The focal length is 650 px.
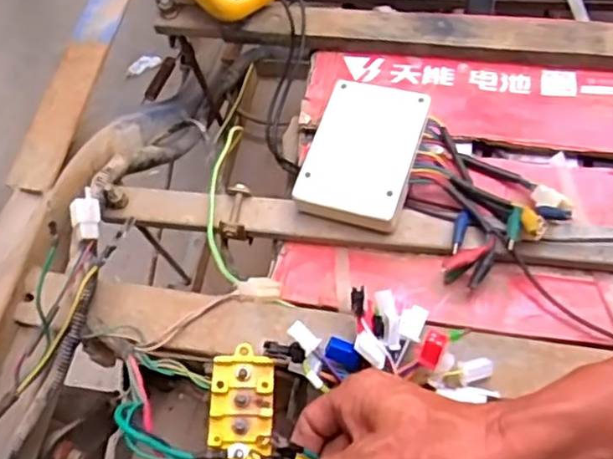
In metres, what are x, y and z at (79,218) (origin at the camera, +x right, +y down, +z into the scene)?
(-0.163, -0.009, 0.470)

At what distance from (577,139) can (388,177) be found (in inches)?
6.15

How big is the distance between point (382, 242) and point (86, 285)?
8.37 inches

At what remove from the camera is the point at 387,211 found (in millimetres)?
469

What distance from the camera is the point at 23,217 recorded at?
494mm

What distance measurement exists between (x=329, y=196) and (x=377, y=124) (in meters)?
0.075

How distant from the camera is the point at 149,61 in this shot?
1.097 meters

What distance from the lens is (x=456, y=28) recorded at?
1.803 feet

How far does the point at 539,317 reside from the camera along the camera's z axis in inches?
18.07

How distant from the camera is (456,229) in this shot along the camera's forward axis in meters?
0.469

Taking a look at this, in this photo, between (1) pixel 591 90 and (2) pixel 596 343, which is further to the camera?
(1) pixel 591 90

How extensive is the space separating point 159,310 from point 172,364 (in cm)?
3.9

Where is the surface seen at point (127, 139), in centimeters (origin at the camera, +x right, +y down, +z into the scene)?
(-16.2, -8.4, 58.8)

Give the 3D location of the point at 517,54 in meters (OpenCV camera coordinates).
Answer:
(0.180, -0.150, 0.542)

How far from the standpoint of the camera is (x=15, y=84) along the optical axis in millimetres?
1138

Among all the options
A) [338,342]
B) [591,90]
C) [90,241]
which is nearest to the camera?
[338,342]

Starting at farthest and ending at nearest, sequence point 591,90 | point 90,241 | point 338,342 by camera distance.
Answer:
point 591,90, point 90,241, point 338,342

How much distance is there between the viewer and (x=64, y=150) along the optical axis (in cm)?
51.5

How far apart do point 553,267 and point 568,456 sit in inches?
6.99

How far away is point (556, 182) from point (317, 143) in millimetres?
186

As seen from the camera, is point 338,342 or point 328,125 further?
point 328,125

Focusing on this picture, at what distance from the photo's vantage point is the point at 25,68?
116.1 cm
